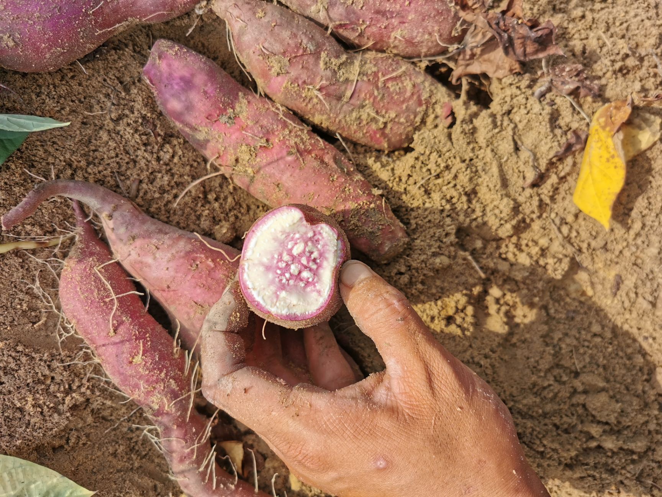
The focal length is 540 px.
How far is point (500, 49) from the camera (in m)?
0.302
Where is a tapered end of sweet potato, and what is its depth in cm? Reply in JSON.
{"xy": [293, 266], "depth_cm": 26.2}
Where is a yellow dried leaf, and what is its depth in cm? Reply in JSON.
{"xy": [603, 162], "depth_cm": 30.0}
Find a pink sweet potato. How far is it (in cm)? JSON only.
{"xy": [268, 149], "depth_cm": 30.4}
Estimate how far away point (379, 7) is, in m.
0.305
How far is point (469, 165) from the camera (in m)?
0.309
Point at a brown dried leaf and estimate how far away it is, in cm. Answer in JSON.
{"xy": [523, 38], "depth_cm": 30.0}
